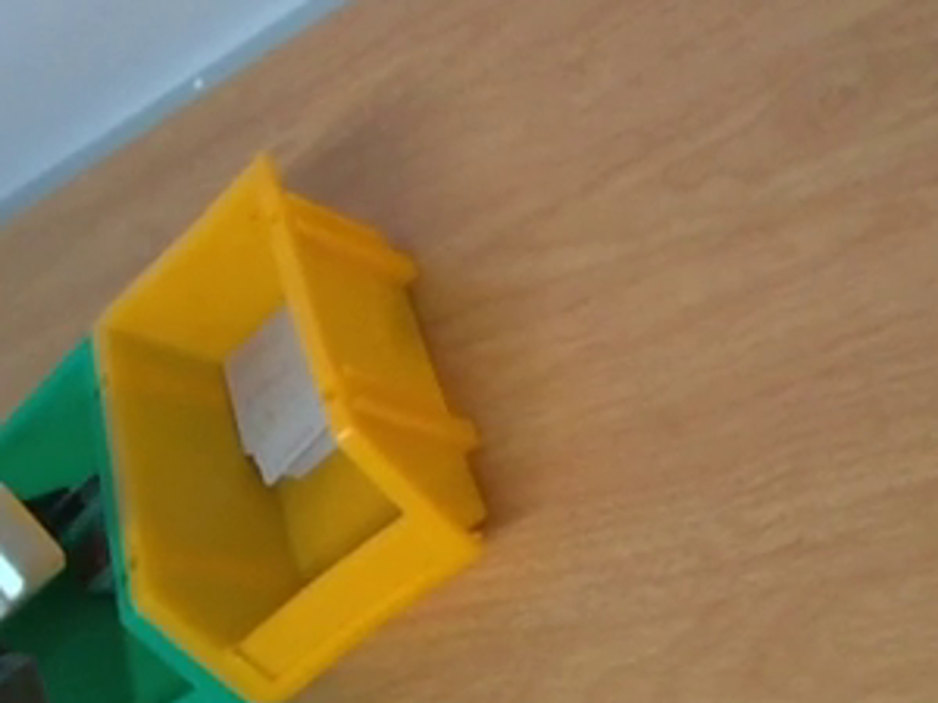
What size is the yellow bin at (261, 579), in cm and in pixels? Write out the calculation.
Physical size ~ 15.0 cm
Edges: (131, 593), (412, 312)
Size in the image = sqrt((412 - 131)**2 + (593 - 312)**2) = 397 px
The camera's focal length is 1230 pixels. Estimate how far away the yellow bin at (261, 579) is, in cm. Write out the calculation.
Depth = focal length * physical size / size in the image = 1230 * 15.0 / 397 = 46.5 cm
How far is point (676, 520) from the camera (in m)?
0.415
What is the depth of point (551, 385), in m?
0.466
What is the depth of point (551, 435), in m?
0.459
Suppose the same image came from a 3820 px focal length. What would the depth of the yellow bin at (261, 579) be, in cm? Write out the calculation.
Depth = focal length * physical size / size in the image = 3820 * 15.0 / 397 = 144.3 cm
